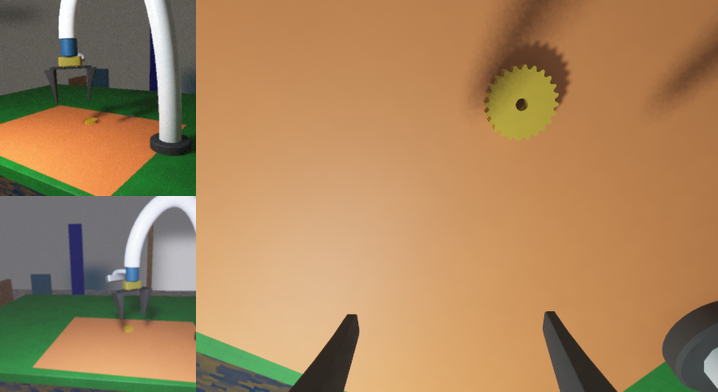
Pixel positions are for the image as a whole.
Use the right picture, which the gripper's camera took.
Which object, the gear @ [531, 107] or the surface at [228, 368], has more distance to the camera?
Farther: the surface at [228, 368]
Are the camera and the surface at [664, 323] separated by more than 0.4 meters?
Nope.
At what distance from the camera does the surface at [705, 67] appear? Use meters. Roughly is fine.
It's about 0.18 meters away.
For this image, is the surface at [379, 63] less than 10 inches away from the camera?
Yep.
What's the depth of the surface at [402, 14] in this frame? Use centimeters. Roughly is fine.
Roughly 16 centimeters.
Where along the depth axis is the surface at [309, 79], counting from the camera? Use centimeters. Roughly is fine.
Approximately 17 centimeters.
